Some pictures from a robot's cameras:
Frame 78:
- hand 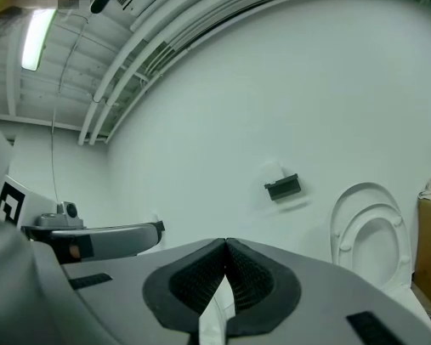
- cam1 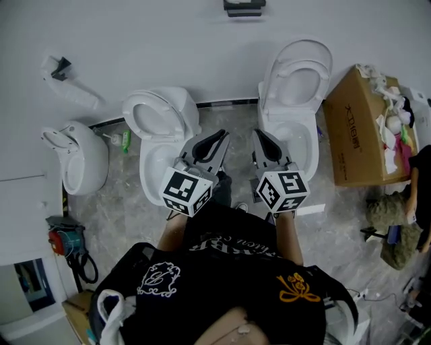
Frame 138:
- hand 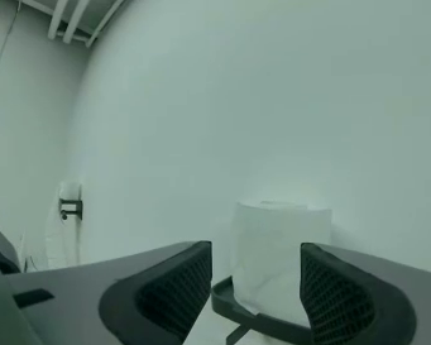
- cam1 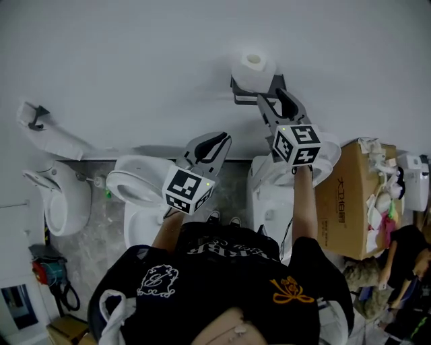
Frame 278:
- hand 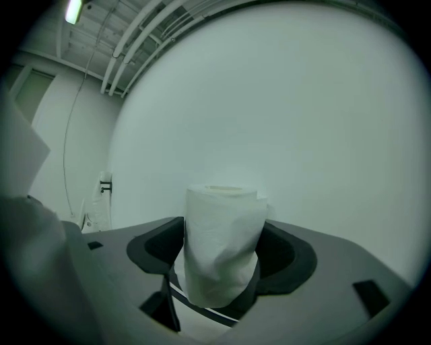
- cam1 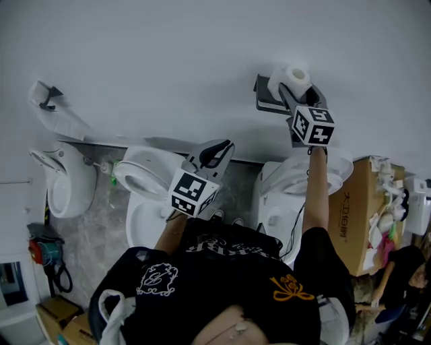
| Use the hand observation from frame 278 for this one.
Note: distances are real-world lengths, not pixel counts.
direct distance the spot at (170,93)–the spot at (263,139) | 38.7 cm. |
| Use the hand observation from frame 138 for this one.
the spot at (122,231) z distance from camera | 55.1 cm. |
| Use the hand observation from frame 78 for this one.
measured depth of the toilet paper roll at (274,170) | 60.3 cm. |
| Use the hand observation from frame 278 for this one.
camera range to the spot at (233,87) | 18.9 cm. |
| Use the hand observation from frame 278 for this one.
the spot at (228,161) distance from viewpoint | 17.4 cm. |
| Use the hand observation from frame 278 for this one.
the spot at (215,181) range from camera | 18.0 cm. |
